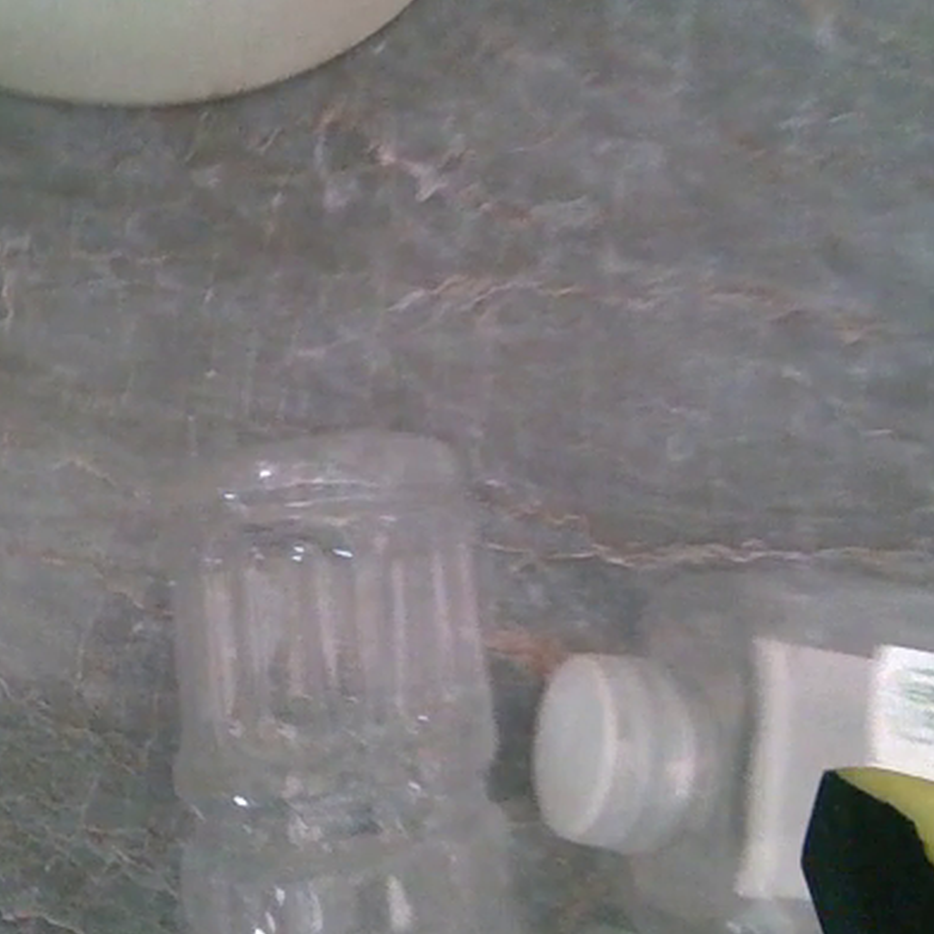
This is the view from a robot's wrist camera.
(1) If a divider were set up midway between the bottle seen at (349, 913) and the white cap seen at (615, 744), which compartment would the bottle seen at (349, 913) end up in, from the camera's view: left or right?
Solution: left
(2) To place a cup beside the white cap seen at (615, 744) on the side away from the bottle seen at (349, 913), should it go right or left of the white cap seen at (615, 744) in the image?
Solution: right
